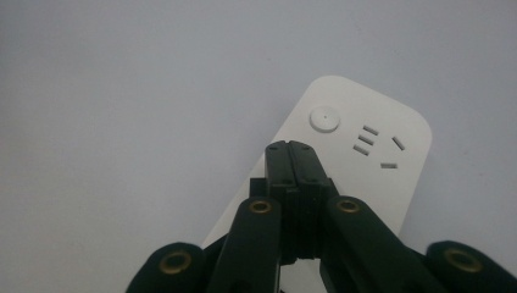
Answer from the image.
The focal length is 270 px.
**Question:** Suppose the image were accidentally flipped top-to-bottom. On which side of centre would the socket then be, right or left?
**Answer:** right

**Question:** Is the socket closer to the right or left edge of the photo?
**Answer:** right

